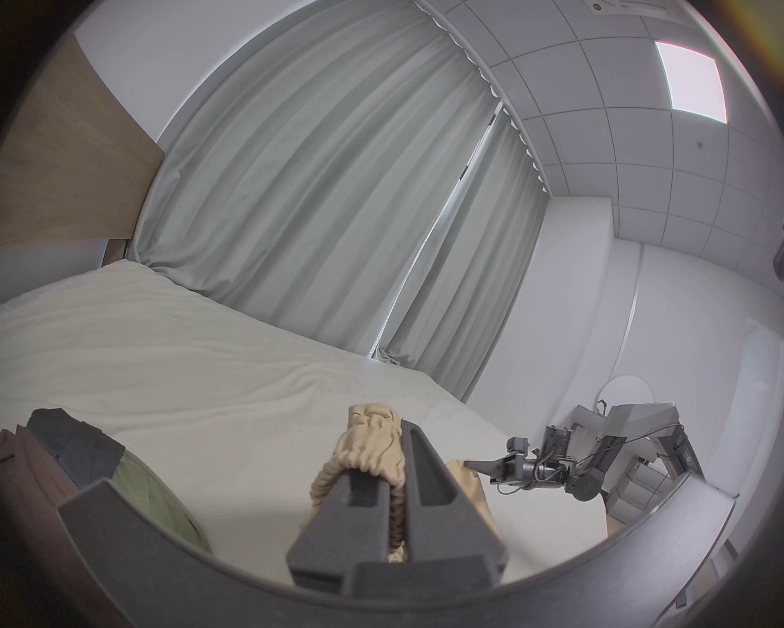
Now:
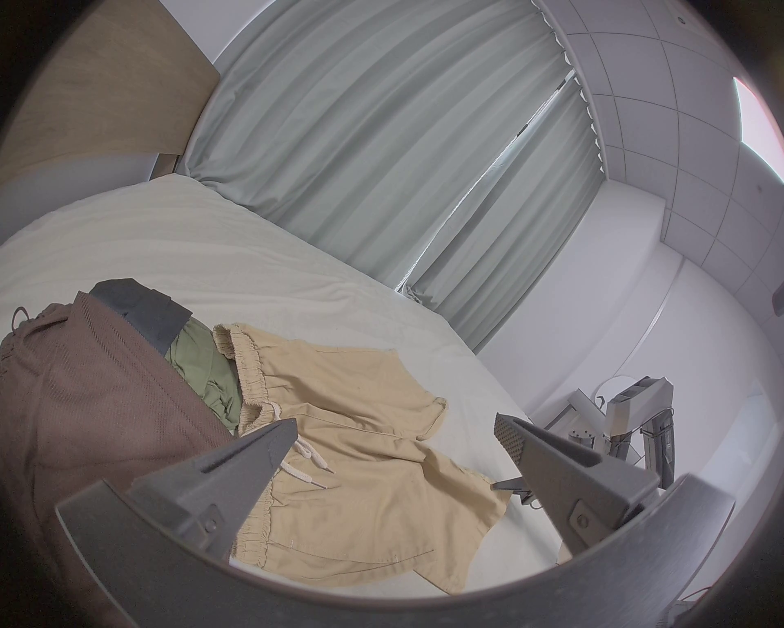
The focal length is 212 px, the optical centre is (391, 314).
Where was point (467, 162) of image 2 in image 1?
[417, 214]
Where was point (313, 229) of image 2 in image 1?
[271, 308]
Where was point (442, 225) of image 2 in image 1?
[404, 281]
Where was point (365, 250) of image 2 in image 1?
[330, 321]
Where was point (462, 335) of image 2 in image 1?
[447, 387]
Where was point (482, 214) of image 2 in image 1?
[442, 262]
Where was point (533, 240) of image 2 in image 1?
[497, 274]
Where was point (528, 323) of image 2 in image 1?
[512, 355]
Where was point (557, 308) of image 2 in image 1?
[535, 333]
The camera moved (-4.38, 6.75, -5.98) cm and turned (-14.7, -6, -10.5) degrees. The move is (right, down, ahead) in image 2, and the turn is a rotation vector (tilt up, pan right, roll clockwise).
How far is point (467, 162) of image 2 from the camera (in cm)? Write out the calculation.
In image 1: (417, 214)
Lens distortion: too large to triangulate
Depth: about 107.5 cm
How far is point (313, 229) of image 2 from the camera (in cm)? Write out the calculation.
In image 1: (271, 308)
Lens distortion: too large to triangulate
Depth: about 103.1 cm
